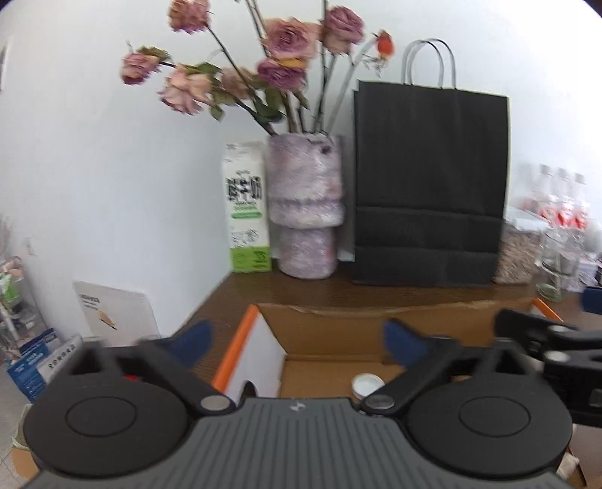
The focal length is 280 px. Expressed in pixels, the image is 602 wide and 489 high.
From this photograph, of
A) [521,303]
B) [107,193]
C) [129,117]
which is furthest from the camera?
[107,193]

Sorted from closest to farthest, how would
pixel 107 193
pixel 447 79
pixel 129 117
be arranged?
1. pixel 447 79
2. pixel 129 117
3. pixel 107 193

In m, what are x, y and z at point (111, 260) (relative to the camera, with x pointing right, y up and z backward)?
(-0.580, -0.028, -0.733)

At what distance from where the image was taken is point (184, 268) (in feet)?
2.222

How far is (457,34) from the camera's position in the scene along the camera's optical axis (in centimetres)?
36.1

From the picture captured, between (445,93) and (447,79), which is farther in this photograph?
(447,79)

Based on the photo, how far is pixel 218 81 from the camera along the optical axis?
0.365 m

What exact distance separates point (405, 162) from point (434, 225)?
0.360 ft

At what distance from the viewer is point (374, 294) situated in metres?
0.436

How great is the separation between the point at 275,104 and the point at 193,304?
1.810ft

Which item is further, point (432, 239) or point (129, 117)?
point (129, 117)

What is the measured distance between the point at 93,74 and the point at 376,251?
88.2 centimetres

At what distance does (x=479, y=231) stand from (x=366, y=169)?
214 millimetres

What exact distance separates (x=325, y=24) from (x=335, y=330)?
1.223ft

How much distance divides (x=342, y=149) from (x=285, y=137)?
0.094 meters

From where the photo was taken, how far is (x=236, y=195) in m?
0.471

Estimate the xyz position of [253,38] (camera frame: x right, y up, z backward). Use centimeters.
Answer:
(-9.1, 43.0, -44.5)

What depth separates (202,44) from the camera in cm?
46.3

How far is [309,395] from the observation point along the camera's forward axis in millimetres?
247

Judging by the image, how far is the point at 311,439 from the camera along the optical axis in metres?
0.047

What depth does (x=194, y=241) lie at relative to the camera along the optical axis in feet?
2.104

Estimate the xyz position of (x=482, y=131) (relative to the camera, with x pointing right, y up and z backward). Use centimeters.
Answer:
(28.4, 18.6, -33.8)

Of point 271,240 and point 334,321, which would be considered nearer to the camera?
point 334,321
